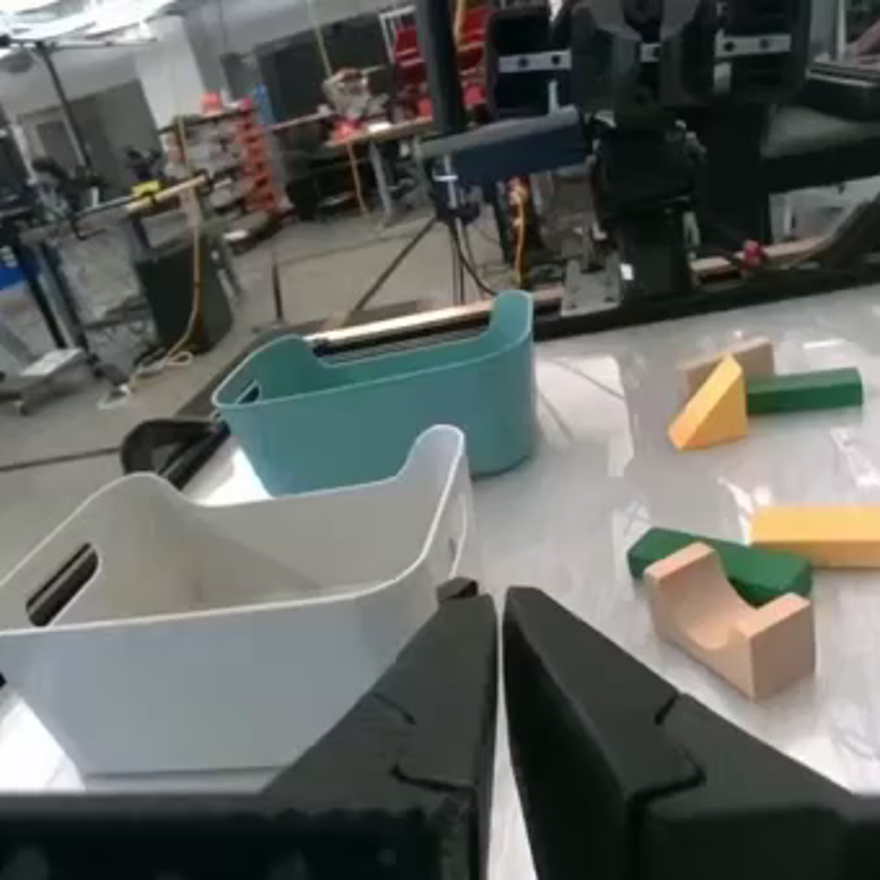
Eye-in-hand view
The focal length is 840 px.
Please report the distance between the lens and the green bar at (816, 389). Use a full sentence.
The estimated depth of the green bar at (816, 389) from the camera is 0.458 m.

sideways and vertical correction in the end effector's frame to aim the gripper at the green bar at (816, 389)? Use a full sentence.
The gripper should go 0.203 m to the right and 0.057 m down.

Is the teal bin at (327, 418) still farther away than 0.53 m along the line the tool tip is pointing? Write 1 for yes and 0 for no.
0

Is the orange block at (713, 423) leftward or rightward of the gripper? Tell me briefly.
The orange block at (713, 423) lies to the gripper's right.

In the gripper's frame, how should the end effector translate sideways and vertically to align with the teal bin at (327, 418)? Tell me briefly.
Move 0.074 m to the left and 0.095 m down.

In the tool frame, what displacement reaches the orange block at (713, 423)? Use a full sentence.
Shift 0.147 m to the right, 0.076 m down and 0.346 m forward.

